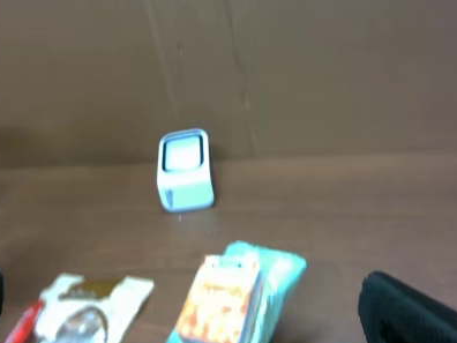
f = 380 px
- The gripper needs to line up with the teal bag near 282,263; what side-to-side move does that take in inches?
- 3.5 in right.
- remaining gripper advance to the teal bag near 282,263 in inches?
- 7.5 in.
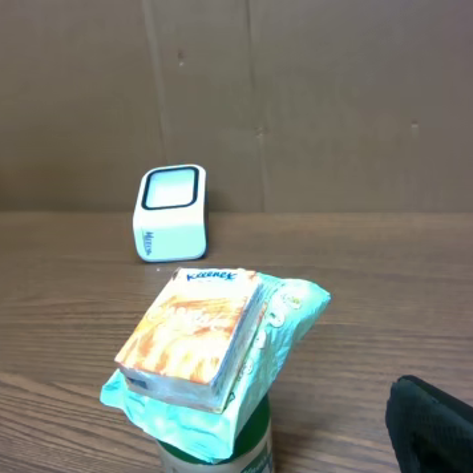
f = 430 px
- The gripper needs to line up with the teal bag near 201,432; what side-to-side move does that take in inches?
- 0.3 in right.
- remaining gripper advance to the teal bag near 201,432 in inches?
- 2.7 in.
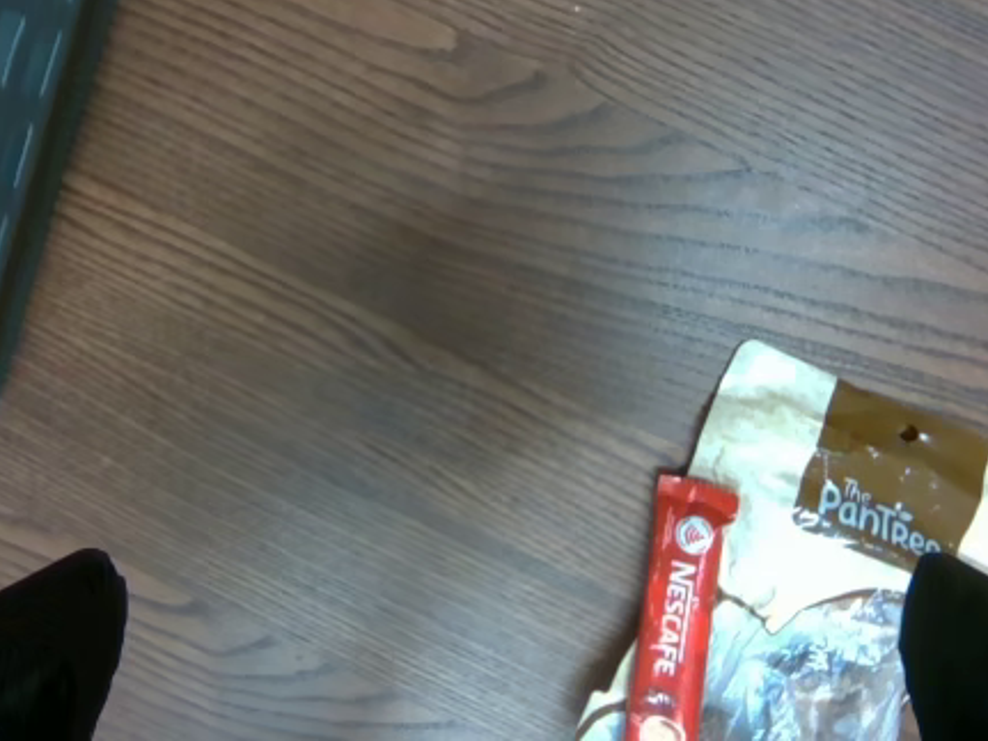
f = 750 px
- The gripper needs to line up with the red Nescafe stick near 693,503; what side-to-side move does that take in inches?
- 3.1 in right.
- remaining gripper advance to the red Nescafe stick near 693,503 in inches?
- 6.9 in.
